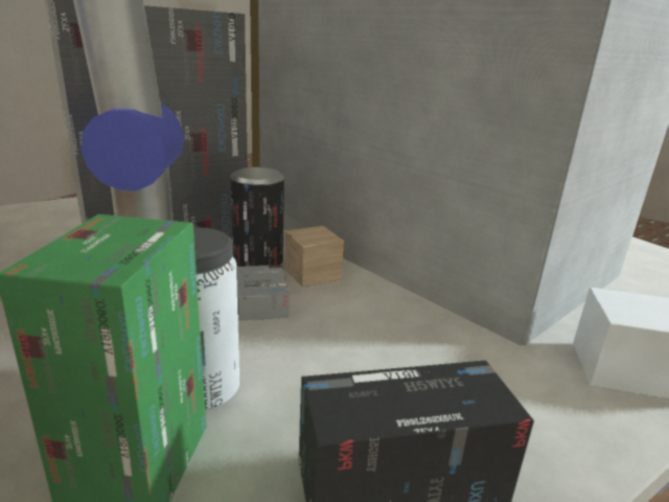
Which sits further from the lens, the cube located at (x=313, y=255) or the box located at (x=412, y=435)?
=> cube
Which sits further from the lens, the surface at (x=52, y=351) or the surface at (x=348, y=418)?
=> surface at (x=348, y=418)
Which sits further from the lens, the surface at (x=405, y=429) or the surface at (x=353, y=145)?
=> surface at (x=353, y=145)
